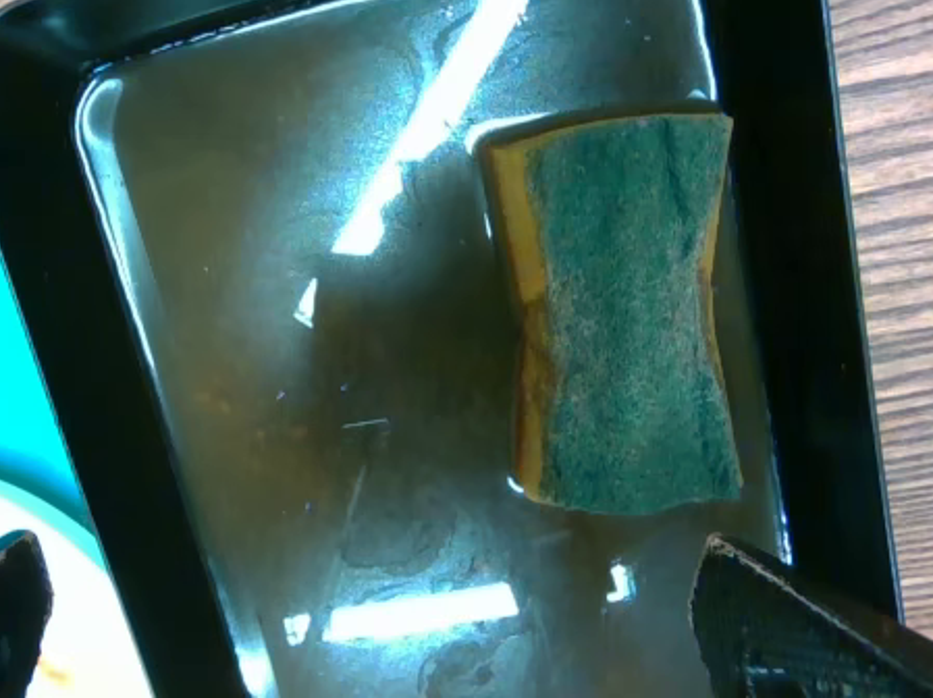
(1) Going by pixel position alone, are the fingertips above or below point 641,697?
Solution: above
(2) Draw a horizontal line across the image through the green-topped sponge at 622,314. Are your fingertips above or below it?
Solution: below
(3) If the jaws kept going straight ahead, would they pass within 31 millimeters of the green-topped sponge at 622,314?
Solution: no
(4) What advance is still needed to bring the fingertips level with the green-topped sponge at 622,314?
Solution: 7.4 centimeters
